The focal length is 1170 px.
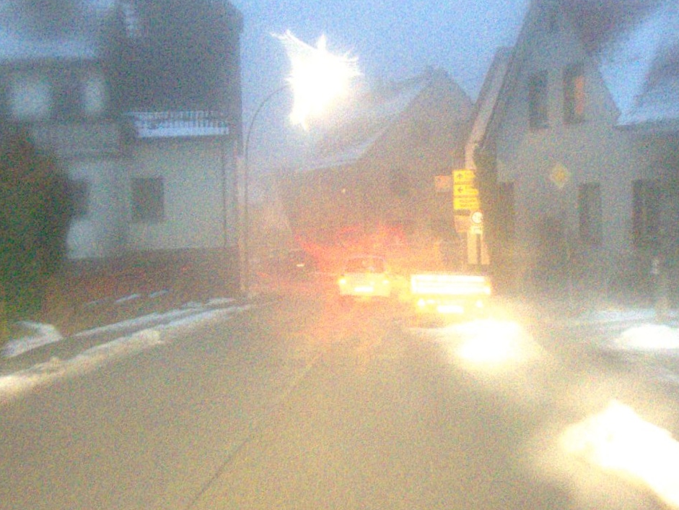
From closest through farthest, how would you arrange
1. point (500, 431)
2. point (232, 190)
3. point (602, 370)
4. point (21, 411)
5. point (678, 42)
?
point (500, 431) < point (21, 411) < point (602, 370) < point (678, 42) < point (232, 190)

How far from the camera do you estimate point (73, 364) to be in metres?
14.7

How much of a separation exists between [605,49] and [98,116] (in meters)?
15.0

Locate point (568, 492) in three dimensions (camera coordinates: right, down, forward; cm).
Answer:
(147, 145, 742)

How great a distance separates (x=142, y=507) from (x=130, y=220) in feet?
93.3

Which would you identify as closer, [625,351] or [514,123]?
[625,351]

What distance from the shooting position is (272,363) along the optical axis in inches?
640

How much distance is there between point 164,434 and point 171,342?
10323mm

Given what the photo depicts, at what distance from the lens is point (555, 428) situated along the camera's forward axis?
1019 cm

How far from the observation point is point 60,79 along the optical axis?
3471cm

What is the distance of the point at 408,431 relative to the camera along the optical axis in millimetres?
10149

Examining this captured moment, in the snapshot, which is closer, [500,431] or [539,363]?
[500,431]

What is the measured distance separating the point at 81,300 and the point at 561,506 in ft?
47.1

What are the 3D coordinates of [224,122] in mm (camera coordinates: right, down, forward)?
(-3402, -3739, 34756)

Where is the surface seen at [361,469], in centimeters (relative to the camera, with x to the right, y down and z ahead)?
(16, 145, 827)

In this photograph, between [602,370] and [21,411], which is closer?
[21,411]

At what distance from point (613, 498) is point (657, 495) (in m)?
0.30

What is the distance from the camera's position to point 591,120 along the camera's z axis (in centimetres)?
2939

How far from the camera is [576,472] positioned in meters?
8.23

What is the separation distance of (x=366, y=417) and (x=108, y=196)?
22.6 meters

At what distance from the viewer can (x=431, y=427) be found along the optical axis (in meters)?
10.3

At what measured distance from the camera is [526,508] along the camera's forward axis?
7003 millimetres

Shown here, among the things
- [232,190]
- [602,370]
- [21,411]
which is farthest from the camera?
[232,190]
